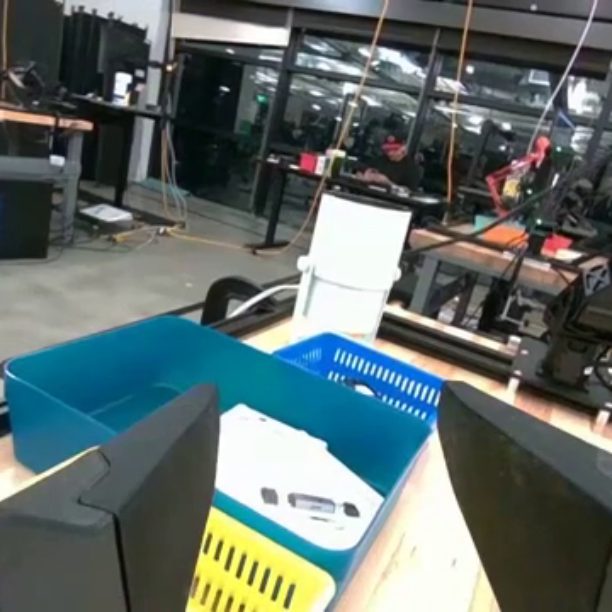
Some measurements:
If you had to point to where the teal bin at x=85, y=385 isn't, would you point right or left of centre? Right.
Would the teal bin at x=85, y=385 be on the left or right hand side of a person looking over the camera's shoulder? Left.
